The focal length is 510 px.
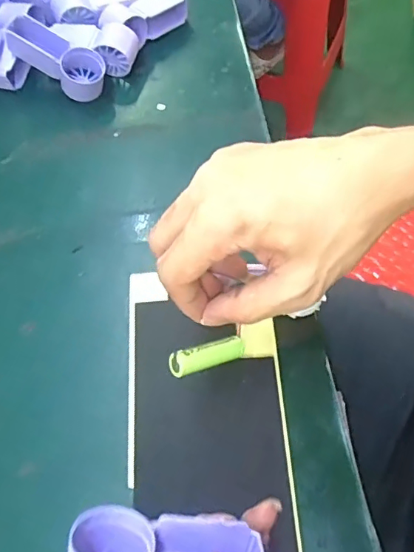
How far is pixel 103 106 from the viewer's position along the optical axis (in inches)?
19.34

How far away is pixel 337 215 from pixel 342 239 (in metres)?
0.01

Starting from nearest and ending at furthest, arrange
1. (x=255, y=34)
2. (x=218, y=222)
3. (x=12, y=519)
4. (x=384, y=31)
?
(x=218, y=222)
(x=12, y=519)
(x=255, y=34)
(x=384, y=31)

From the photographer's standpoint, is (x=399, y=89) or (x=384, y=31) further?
(x=384, y=31)

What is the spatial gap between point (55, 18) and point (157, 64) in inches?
4.56

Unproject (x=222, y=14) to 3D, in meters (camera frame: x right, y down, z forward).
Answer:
(0.017, -0.284, 0.540)

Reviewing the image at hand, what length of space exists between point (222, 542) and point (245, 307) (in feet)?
0.38

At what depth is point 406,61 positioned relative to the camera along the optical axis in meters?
1.62

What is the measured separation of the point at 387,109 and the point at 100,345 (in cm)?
152.3

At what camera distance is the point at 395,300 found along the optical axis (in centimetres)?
56.6

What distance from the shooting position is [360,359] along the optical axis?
0.54 metres

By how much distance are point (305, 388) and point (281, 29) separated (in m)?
1.09

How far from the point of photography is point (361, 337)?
1.808 feet

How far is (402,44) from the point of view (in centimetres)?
170.8

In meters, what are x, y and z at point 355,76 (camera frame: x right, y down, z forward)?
(0.460, -0.618, 1.540)

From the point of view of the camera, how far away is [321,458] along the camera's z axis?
34.3 cm

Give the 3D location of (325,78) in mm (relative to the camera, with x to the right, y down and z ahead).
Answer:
(339, -563, 1423)

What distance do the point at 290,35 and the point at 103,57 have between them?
0.91 metres

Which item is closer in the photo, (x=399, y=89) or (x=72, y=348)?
(x=72, y=348)

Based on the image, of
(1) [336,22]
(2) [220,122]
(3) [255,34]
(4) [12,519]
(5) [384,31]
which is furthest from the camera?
(5) [384,31]

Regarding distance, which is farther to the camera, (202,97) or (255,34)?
(255,34)

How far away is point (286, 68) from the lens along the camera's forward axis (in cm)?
139.0

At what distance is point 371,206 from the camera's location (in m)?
0.24
